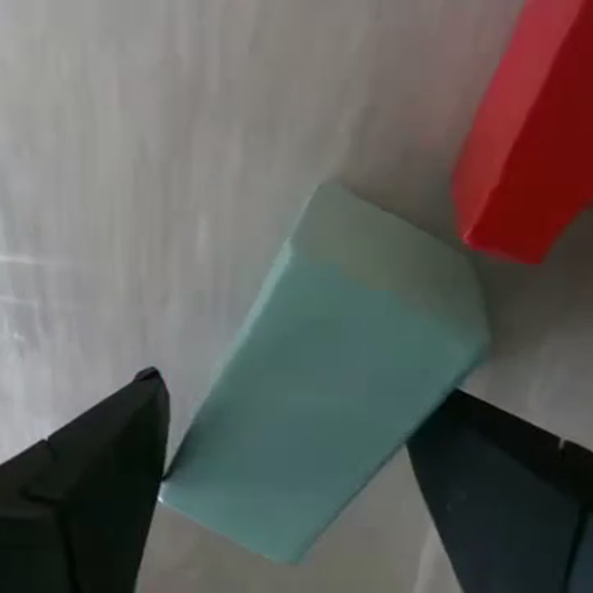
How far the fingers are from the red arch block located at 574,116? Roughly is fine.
around 72 millimeters
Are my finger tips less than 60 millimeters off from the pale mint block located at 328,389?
yes
